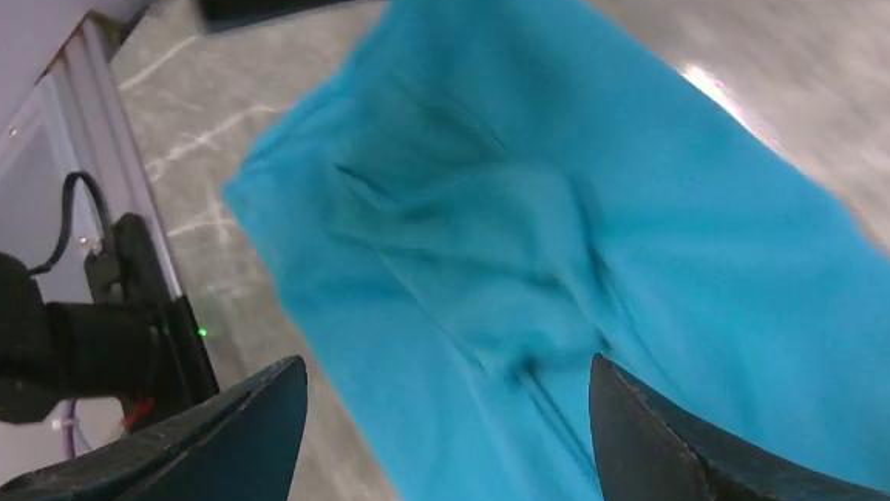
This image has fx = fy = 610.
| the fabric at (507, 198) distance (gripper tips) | 0.15 m |
